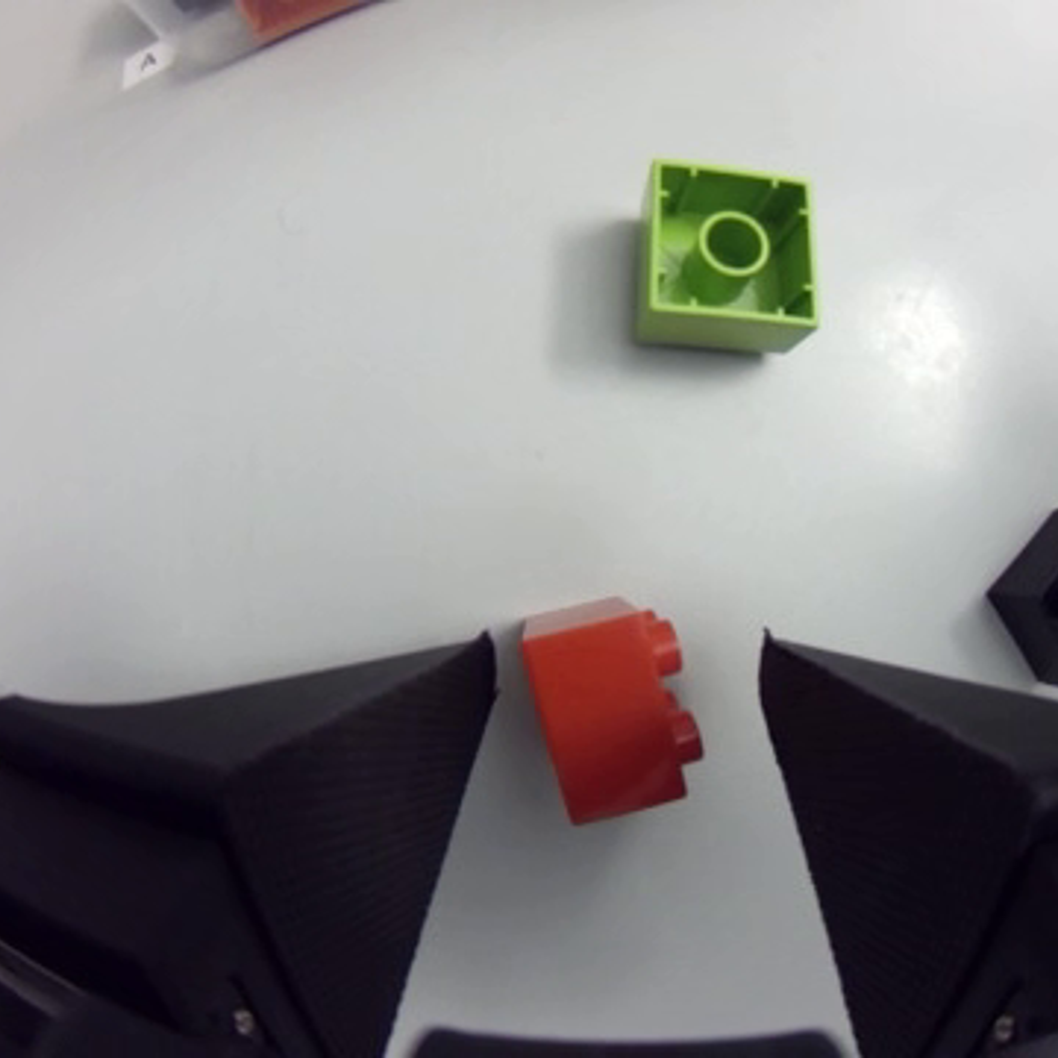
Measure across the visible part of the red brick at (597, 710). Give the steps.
Real span ≈ 2.1 cm
Edges: (541, 724), (672, 692)
Span in the image = √((672 - 541)² + (724 - 692)²) = 135 px
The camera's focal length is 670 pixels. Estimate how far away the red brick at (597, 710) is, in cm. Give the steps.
Depth = focal length · real span / span in the image = 670 · 2.1 / 135 = 10.4 cm
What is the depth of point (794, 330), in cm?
11.8
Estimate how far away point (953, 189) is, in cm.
14.8
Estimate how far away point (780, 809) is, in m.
0.13
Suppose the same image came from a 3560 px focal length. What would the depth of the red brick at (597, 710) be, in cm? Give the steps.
Depth = focal length · real span / span in the image = 3560 · 2.1 / 135 = 55.4 cm
